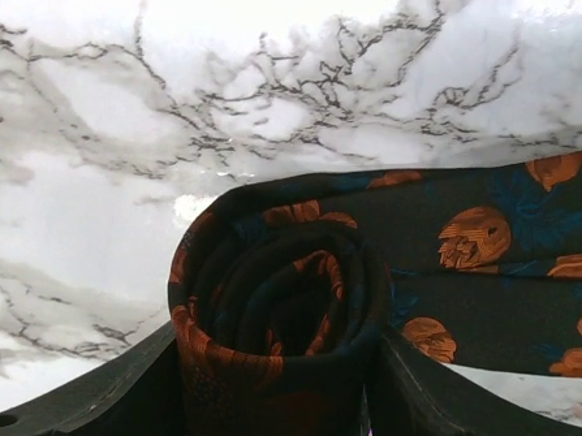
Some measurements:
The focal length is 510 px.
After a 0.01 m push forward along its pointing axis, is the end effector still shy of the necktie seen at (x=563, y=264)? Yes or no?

Yes.

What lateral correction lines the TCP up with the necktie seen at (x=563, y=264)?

0.092 m right.

